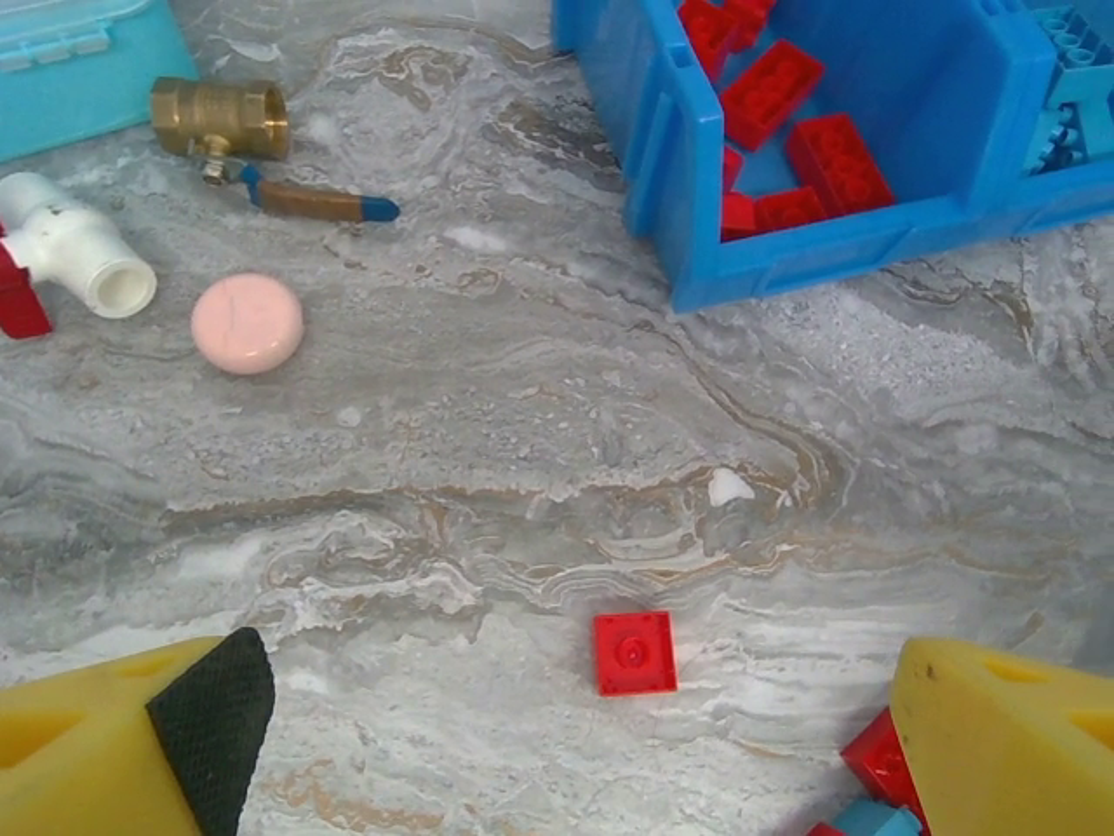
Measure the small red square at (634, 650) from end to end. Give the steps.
Actual size ≈ 3.2 cm
Endpoints: (632, 614), (638, 694)
Apparent size = √((638 - 632)² + (694 - 614)²) = 80 px
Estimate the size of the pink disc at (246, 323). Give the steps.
Actual size ≈ 4.8 cm
Endpoints: (192, 323), (301, 323)
Apparent size = 301 - 192 = 109 px
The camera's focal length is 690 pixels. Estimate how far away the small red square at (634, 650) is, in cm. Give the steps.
Distance = focal length × actual size / apparent size = 690 × 3.2 / 80 = 27.6 cm
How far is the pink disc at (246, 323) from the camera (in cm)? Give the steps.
Distance = focal length × actual size / apparent size = 690 × 4.8 / 109 = 30.4 cm
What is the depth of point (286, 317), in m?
0.314
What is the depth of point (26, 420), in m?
0.305
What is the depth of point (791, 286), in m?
0.331
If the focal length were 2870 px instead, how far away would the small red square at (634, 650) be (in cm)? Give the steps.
Distance = focal length × actual size / apparent size = 2870 × 3.2 / 80 = 114.8 cm
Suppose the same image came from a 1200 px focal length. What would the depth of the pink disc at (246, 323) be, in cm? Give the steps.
Distance = focal length × actual size / apparent size = 1200 × 4.8 / 109 = 52.8 cm
